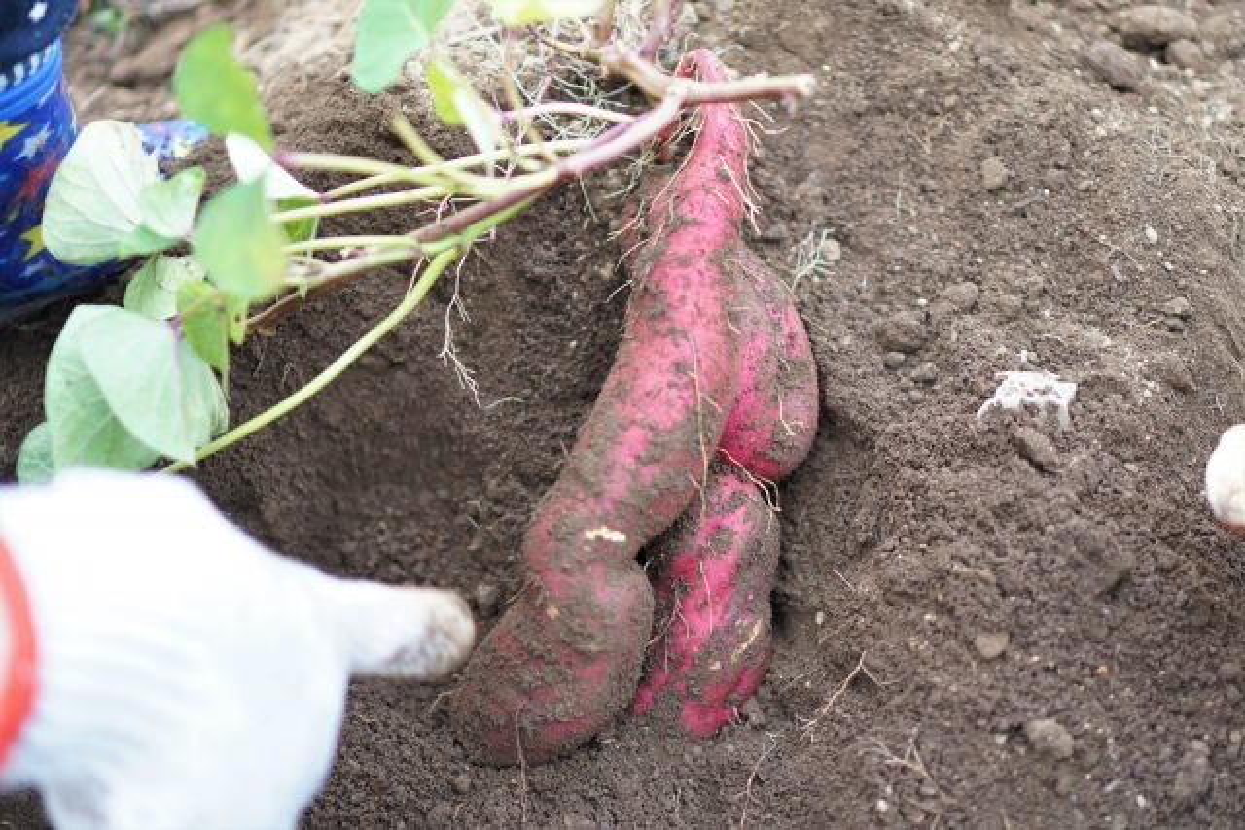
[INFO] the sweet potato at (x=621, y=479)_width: 0.04 meters
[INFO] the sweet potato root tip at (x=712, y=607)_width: 0.04 meters
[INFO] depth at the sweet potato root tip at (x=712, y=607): 0.56 meters
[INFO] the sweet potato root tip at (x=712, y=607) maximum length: 0.09 meters
